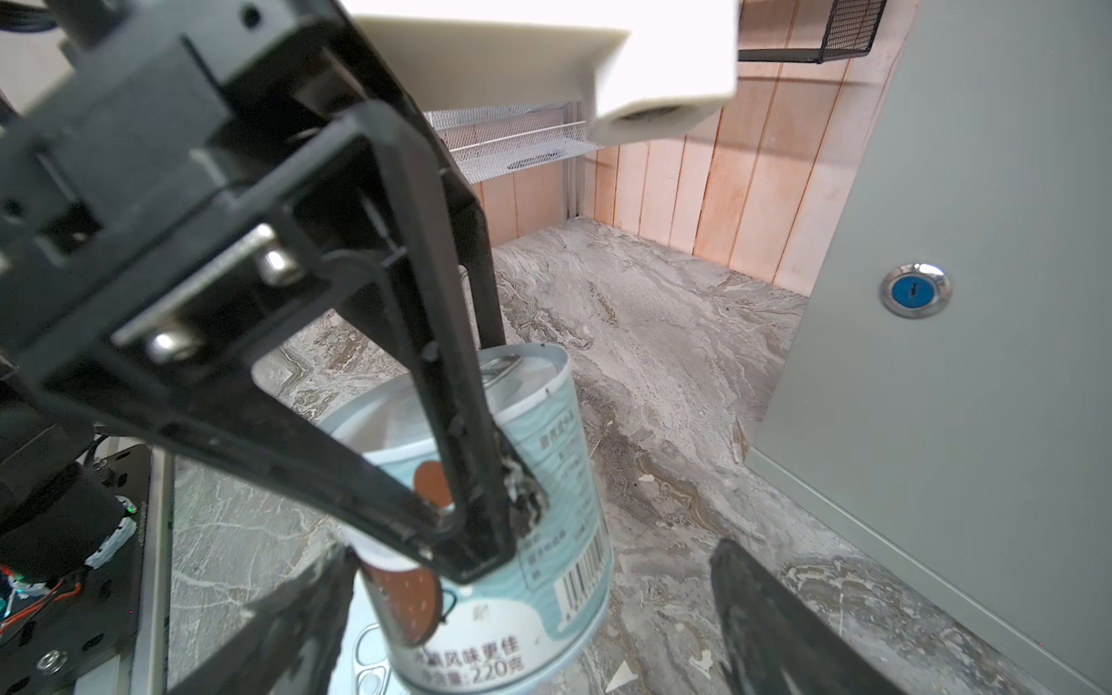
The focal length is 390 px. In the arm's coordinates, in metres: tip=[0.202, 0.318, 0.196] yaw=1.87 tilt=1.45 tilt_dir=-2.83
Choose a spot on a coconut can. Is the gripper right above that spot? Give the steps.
Coconut can: pixel (492, 635)
Where the gripper would land: (524, 561)
Gap right in the image ≈ -0.008 m
Gap up in the image ≈ -0.012 m
Image right, in the arm's axes = (cos(yaw), sin(yaw)) = (cos(1.87), sin(1.87)) = (-0.295, 0.956)
Image up, in the arm's axes = (-sin(yaw), cos(yaw)) = (-0.956, -0.295)
Move = gap right × image right + gap up × image up = -0.008 × (-0.295, 0.956) + (-0.012) × (-0.956, -0.295) = (0.014, -0.004) m
New position = tip + move = (0.202, 0.318) + (0.014, -0.004) = (0.216, 0.314) m
Distance to move = √(0.014² + (-0.004)²) = 0.015 m
Lined up (within 0.02 m)? 0.015 < 0.02, so yes
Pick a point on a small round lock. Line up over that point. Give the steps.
Small round lock: pixel (917, 291)
Where the gripper would land: (524, 561)
Gap right in the image ≈ 0.197 m
Gap up in the image ≈ 0.121 m
Image right, in the arm's axes = (cos(yaw), sin(yaw)) = (cos(1.87), sin(1.87)) = (-0.295, 0.956)
Image up, in the arm's axes = (-sin(yaw), cos(yaw)) = (-0.956, -0.295)
Move = gap right × image right + gap up × image up = 0.197 × (-0.295, 0.956) + 0.121 × (-0.956, -0.295) = (-0.174, 0.153) m
New position = tip + move = (0.202, 0.318) + (-0.174, 0.153) = (0.028, 0.471) m
Distance to move = √((-0.174)² + 0.153²) = 0.232 m
Lined up to begin with (within 0.02 m)? 0.232 ≥ 0.02, so no
